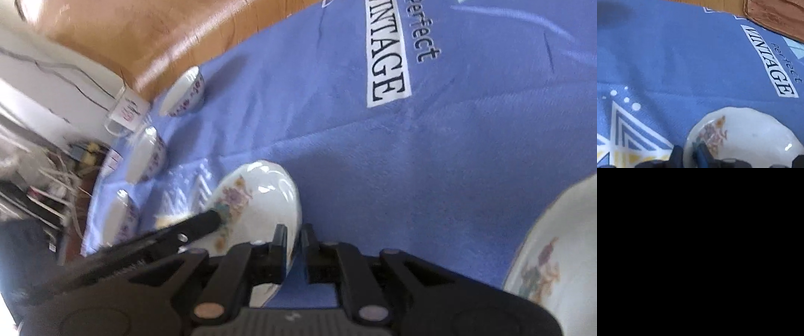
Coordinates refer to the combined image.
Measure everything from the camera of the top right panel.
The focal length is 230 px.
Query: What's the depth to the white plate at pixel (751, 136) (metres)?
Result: 0.179 metres
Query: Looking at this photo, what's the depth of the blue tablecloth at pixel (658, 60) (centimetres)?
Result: 25.0 centimetres
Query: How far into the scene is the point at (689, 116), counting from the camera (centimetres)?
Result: 20.6 centimetres
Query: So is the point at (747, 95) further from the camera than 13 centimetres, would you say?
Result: yes
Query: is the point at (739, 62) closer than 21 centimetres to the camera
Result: no
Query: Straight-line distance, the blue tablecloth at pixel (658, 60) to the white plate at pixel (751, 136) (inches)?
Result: 5.3 inches
